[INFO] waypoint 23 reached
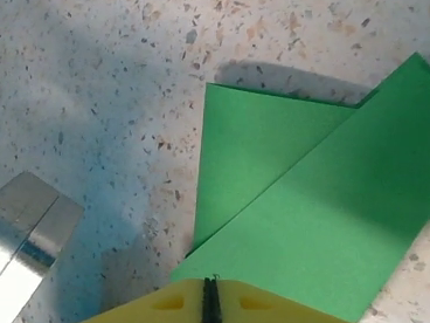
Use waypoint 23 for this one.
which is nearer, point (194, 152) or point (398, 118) Point (398, 118).
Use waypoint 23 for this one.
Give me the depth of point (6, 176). About 14.2 centimetres.
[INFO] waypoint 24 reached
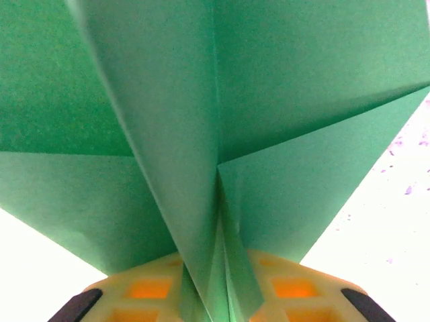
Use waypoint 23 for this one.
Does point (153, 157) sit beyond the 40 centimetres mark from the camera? No.
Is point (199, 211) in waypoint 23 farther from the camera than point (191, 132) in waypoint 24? Yes.
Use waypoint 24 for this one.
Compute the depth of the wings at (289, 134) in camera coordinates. About 7.7 centimetres.
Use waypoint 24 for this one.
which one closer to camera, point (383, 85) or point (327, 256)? Point (383, 85).
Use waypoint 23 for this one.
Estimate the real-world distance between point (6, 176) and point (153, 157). About 5.0 centimetres.
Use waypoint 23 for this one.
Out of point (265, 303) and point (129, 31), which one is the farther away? Point (129, 31).
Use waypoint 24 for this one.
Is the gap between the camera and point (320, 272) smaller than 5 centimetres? No.
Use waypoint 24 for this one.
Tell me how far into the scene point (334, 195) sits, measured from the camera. About 8.7 centimetres.
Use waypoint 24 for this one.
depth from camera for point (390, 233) About 9.9 centimetres.
